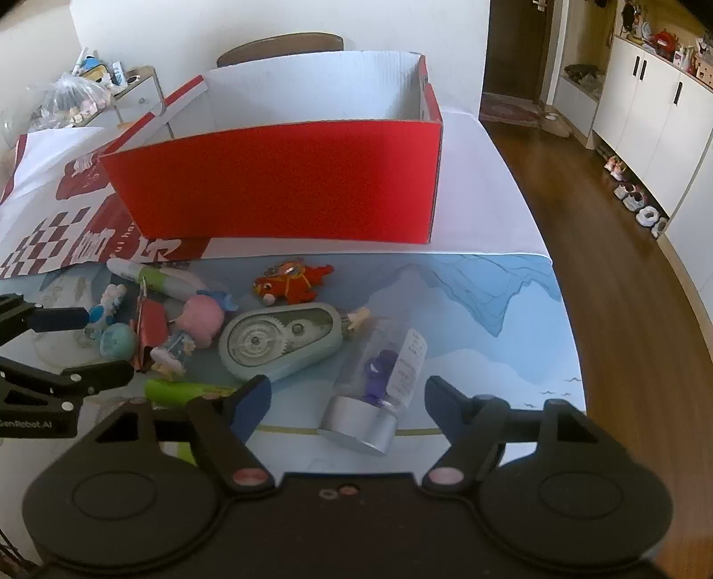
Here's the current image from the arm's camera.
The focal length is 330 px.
| pixel 450,68 observed depth | 0.956 m |
| camera depth of pixel 359,431 | 0.143 m |
| pixel 498,224 camera depth | 0.268 m |
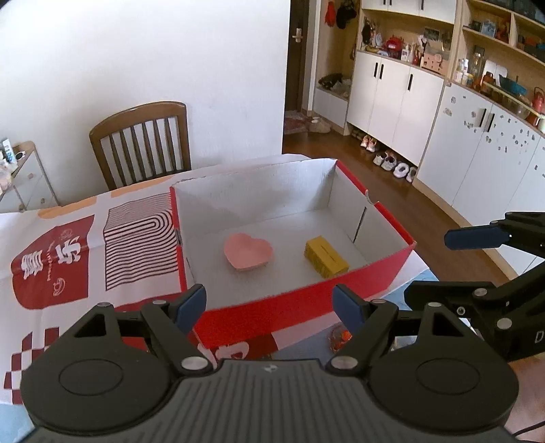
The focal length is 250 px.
| pixel 426,34 observed depth | 1.444 m |
| camera depth of pixel 179,86 | 0.955 m |
| pixel 332,349 camera depth | 0.288 m |
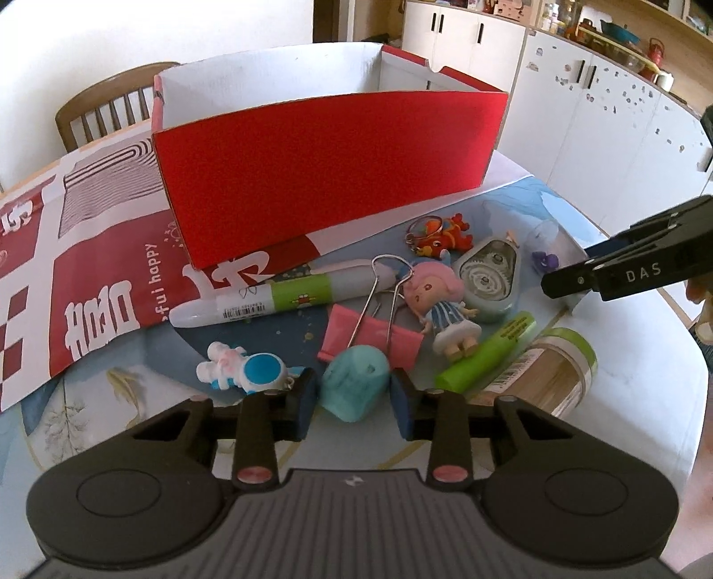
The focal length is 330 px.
| pixel 272,404 observed depth | 0.099 m |
| camera depth of pixel 440,255 | 0.234 m |
| pixel 307,487 camera depth | 0.056 m |
